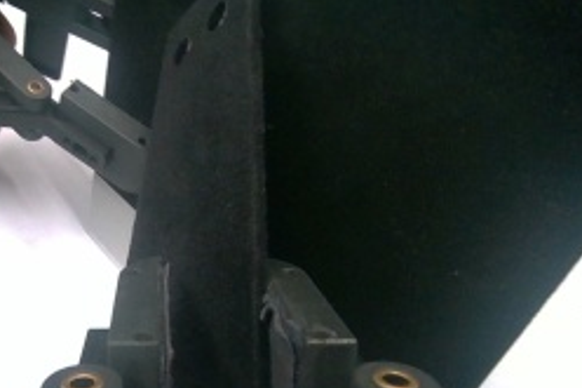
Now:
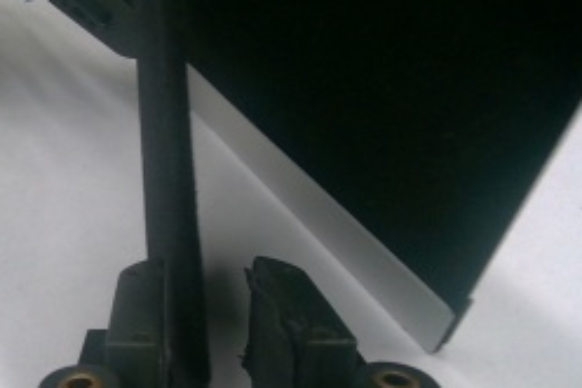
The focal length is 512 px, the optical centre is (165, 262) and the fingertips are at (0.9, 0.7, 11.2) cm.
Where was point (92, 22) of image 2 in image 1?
[93, 157]
